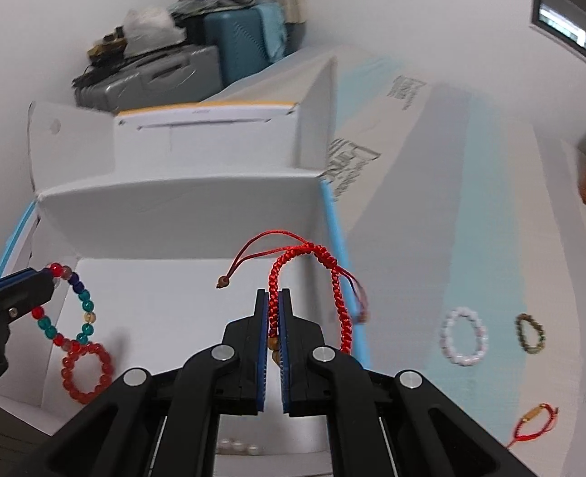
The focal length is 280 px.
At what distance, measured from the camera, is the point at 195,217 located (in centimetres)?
27.5

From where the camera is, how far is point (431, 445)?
0.045m

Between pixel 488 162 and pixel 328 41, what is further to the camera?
pixel 328 41

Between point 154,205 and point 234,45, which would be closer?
point 154,205

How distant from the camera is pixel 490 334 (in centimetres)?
26.8

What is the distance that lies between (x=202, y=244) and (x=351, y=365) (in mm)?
262

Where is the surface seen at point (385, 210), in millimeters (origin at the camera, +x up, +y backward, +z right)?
(41, -410, 141)

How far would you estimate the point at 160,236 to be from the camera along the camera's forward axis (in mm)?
292

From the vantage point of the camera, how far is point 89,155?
34.0cm

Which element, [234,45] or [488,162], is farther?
[234,45]

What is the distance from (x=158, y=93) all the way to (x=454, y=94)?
0.989 meters

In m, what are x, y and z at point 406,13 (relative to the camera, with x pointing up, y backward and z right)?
(0.865, -0.760, 0.462)

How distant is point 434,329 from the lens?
0.913ft

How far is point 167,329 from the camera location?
26.6 centimetres

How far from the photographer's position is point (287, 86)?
742mm

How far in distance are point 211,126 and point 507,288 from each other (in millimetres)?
537

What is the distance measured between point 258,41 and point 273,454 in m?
1.143
